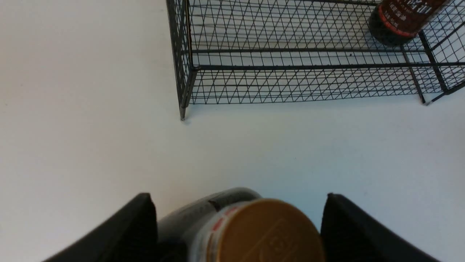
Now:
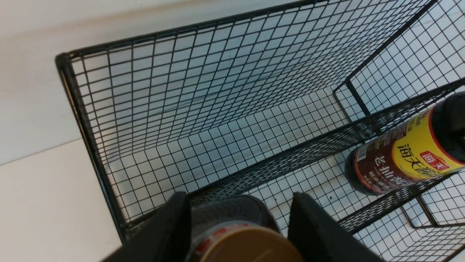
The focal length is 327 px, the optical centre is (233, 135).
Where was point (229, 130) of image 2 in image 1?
out of view
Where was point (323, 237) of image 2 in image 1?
on the gripper
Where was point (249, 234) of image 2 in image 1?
on the gripper
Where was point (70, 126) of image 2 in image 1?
out of view
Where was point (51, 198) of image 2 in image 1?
out of view
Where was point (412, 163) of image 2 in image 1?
out of view
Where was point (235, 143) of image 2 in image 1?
out of view
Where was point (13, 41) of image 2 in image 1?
out of view
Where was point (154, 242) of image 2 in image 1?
on the gripper
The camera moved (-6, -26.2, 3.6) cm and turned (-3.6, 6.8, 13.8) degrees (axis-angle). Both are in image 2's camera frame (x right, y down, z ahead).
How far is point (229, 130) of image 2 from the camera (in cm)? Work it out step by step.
Match in image 1: out of view, so can't triangulate
Depth by eye ≈ 46.0 cm
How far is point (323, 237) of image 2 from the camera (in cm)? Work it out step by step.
Match in image 1: it moves with the camera, so can't triangulate
Depth by eye ≈ 8.5 cm
